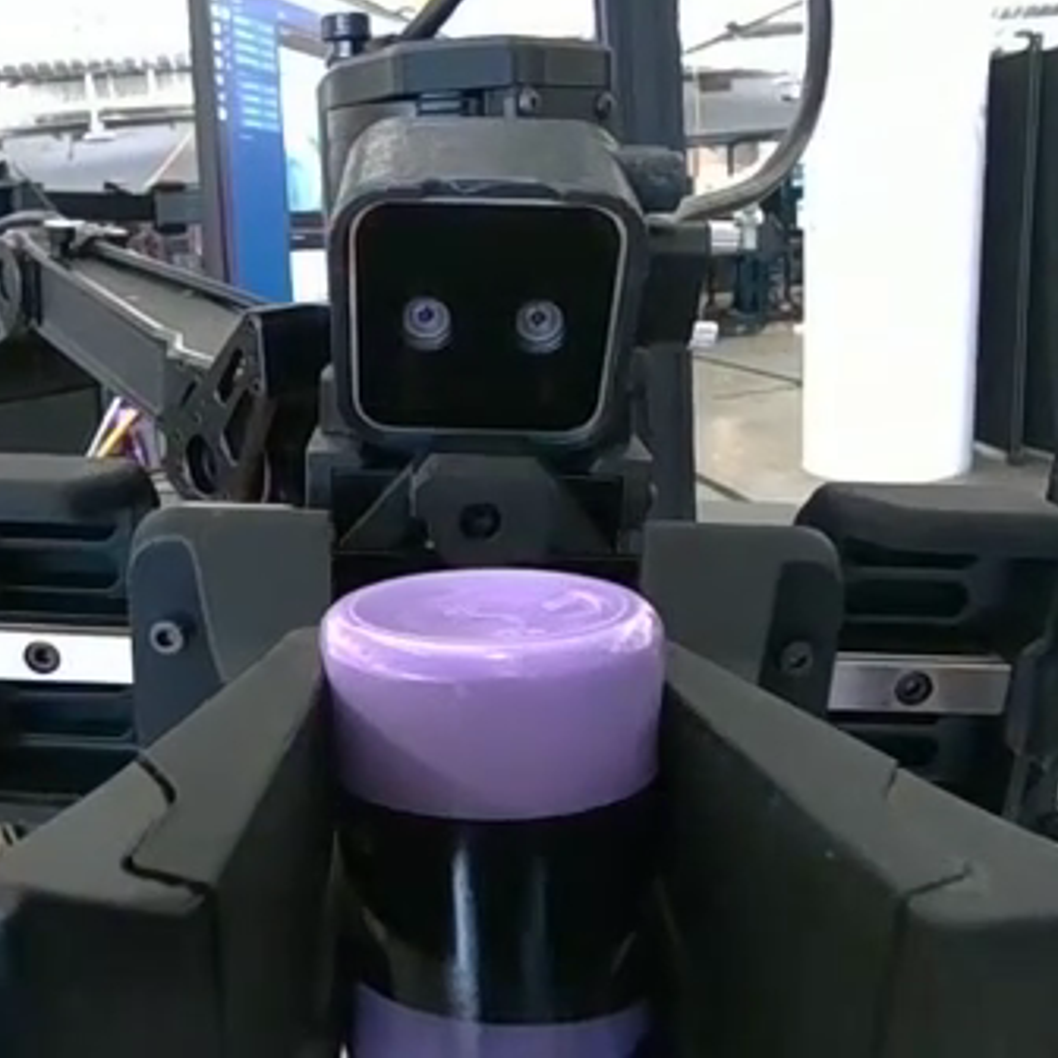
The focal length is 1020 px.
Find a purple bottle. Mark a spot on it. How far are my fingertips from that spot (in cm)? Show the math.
Where the fingertips would meet: pixel (487, 679), depth ≈ 11.0 cm
Purple bottle: pixel (492, 665), depth ≈ 8.5 cm
Forward = object depth − fingertip depth = 8.5 − 11.0 = -2.5 cm
Right of the fingertips ≈ -0.2 cm
Down from the fingertips ≈ -0.5 cm
Total distance = √(forward² + right² + down²) = √((-2.5)² + (-0.2)² + (-0.5)²) = 2.6 cm
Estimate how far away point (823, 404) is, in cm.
415.4
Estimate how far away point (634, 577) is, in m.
0.171
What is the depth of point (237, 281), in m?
0.799
